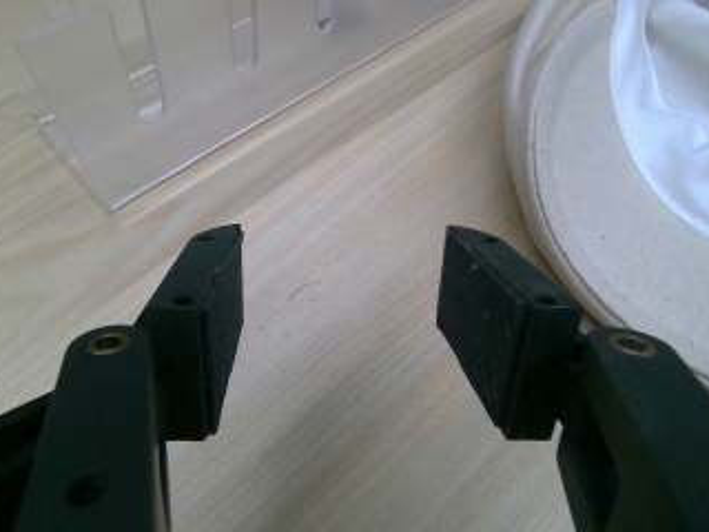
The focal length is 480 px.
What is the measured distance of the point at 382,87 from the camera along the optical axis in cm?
21.5

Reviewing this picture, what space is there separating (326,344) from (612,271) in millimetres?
91

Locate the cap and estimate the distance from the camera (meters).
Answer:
(701, 111), 0.191 meters

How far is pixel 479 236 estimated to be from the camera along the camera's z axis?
100 millimetres

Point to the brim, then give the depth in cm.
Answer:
[577, 185], 16.5 cm

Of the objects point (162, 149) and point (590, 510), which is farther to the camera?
point (162, 149)

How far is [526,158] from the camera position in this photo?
0.532 feet

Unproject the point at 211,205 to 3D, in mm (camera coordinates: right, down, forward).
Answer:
(-53, -23, 173)

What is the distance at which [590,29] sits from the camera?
18.2cm

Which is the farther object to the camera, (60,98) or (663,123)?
(663,123)

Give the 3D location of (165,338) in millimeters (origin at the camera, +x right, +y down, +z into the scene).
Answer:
(-30, 11, 72)

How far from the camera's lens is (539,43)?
7.25 inches

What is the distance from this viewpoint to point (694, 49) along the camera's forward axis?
0.193 meters

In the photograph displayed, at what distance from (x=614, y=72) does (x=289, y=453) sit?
6.79 inches

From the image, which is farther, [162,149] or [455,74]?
[455,74]

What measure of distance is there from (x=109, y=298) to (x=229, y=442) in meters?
0.063

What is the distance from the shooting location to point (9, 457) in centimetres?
6.0

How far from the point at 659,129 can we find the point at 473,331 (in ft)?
0.458

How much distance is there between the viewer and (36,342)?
0.457 feet
